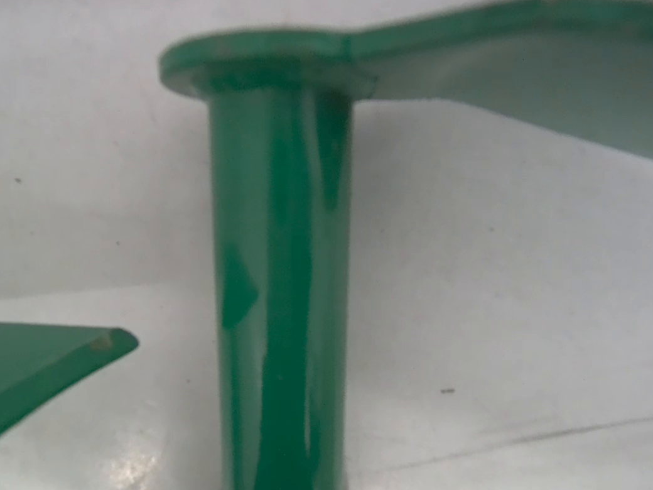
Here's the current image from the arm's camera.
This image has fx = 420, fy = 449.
The point at (x=262, y=418) is it farther from camera than the point at (x=448, y=316)?
Answer:
Nope.
Report the depth value at the point at (x=414, y=413). Use cm. Reply in plain English.
Answer:
Measured from the camera, the point at (x=414, y=413) is 9.3 cm away.
delta depth the point at (x=537, y=407) vs the point at (x=256, y=325) (cm)? Reply in plain English.
Answer:
The additional distance from the camera to the point at (x=537, y=407), beyond the point at (x=256, y=325), is 3.5 cm.
camera to the point at (x=125, y=483) distance pls
Use cm. Reply in plain English.
Answer:
The distance from the camera to the point at (x=125, y=483) is 8.4 cm.
Compute the depth of the point at (x=512, y=260) in camera coordinates. Use cm. Reply in plain English.
Answer:
The distance from the camera to the point at (x=512, y=260) is 9.1 cm.
